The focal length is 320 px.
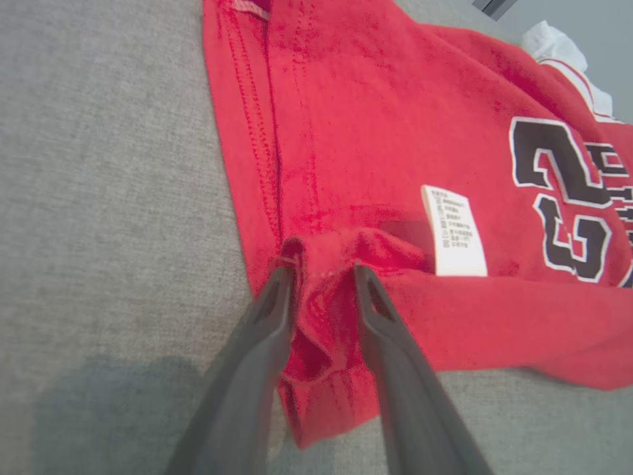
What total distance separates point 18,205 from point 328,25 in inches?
5.40

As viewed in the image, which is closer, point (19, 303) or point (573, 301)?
point (19, 303)

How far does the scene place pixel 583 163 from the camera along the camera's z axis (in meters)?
0.18

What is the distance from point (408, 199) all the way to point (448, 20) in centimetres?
18.7

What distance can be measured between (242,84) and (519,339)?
0.490 feet

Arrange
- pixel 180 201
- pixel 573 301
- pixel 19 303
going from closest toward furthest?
pixel 19 303 < pixel 180 201 < pixel 573 301

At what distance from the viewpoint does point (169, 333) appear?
9.7cm

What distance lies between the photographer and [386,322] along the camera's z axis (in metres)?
0.08

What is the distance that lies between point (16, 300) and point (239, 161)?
77mm

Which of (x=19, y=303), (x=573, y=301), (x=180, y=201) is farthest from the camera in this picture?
(x=573, y=301)

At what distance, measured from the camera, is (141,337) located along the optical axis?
94 millimetres

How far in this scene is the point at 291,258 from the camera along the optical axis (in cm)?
10.3

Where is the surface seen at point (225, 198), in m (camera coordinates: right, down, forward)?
(-0.032, -0.014, 0.117)

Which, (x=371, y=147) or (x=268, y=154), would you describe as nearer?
(x=268, y=154)

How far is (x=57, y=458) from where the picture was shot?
0.257ft

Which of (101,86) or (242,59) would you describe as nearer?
(101,86)

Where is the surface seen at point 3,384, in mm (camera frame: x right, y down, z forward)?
(-79, 37, 79)

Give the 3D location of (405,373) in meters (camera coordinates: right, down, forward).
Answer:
(0.019, 0.028, 0.065)

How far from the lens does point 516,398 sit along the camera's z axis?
14.3 centimetres

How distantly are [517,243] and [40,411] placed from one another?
188 mm

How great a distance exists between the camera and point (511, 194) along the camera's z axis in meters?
0.17

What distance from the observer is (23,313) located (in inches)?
3.33
